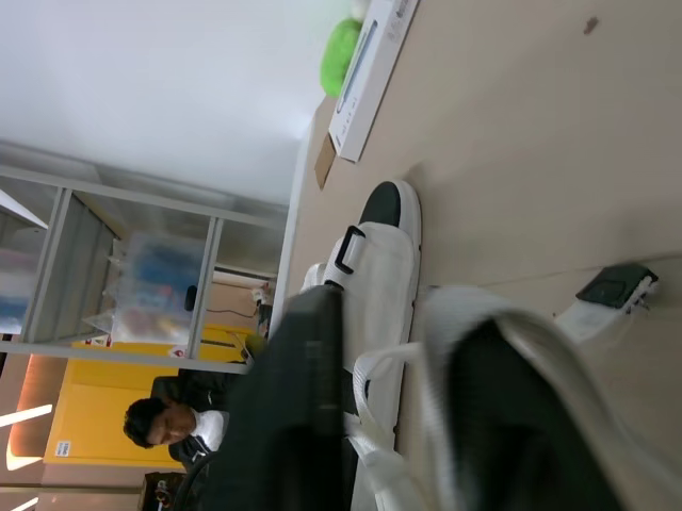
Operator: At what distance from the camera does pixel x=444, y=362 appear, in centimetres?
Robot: 7.2 cm.
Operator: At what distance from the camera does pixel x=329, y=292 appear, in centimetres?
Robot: 8.7 cm.
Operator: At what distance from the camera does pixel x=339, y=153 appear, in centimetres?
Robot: 50.1 cm.
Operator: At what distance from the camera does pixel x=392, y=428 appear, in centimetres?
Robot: 28.0 cm.
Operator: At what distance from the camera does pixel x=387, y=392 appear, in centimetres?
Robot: 28.2 cm.
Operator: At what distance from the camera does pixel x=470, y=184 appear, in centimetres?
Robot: 26.7 cm.
